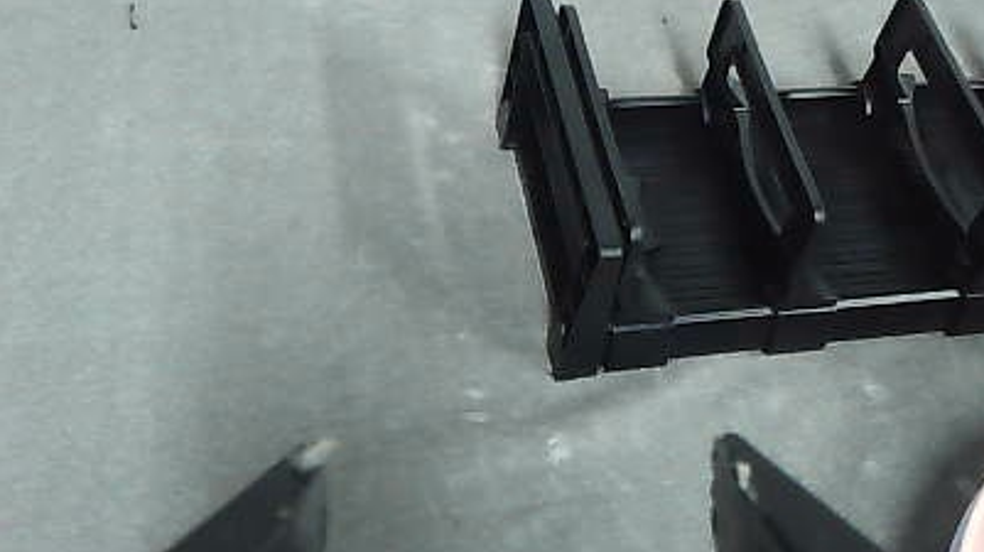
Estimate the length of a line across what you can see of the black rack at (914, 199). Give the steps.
Real size ≈ 12.8 cm
Edge pixels: (892, 14), (894, 333)
Apparent size = √((894 - 892)² + (333 - 14)²) = 319 px
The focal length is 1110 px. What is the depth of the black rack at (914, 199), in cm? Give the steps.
Depth = focal length · real size / apparent size = 1110 · 12.8 / 319 = 44.5 cm
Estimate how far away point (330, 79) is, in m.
0.469
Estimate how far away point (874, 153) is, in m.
0.477
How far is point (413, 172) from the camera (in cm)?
44.6
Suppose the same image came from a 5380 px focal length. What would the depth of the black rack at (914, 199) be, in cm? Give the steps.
Depth = focal length · real size / apparent size = 5380 · 12.8 / 319 = 215.9 cm
